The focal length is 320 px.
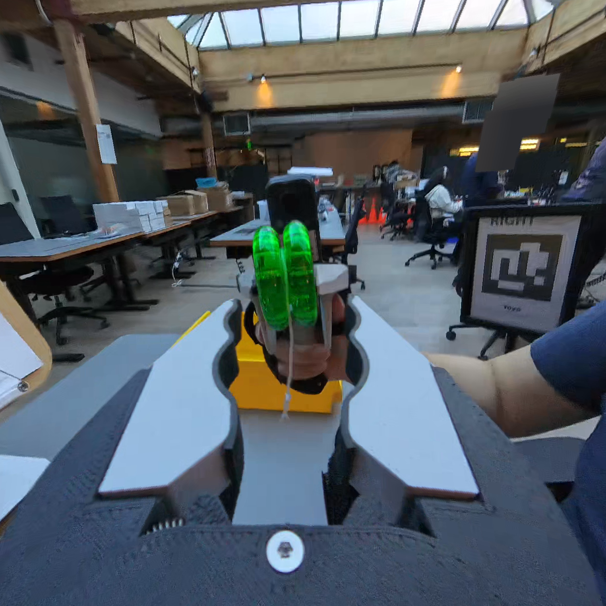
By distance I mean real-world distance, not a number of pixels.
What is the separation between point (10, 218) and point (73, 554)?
3.429 metres

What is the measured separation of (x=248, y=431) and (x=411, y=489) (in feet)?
1.552

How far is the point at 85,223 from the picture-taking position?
11.784 feet

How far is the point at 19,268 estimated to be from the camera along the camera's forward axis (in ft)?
6.727

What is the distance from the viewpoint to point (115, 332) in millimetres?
2716

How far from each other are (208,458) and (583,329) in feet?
1.397

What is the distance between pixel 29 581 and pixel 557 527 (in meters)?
0.089

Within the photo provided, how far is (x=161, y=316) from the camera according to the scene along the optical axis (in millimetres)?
3058

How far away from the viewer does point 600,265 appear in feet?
12.527

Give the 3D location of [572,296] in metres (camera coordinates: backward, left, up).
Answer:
(-0.720, -0.588, 0.011)

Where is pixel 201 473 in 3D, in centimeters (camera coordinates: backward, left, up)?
(-6.4, 2.1, -3.6)

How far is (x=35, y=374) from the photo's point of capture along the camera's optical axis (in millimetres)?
396

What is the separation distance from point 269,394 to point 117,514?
1.577ft

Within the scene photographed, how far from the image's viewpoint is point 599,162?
1.844m

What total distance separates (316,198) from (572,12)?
7839 mm

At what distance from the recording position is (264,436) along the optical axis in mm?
477

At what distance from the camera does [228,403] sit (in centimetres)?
7.9

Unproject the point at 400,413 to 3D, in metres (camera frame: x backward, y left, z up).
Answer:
(-0.077, -0.024, -0.027)
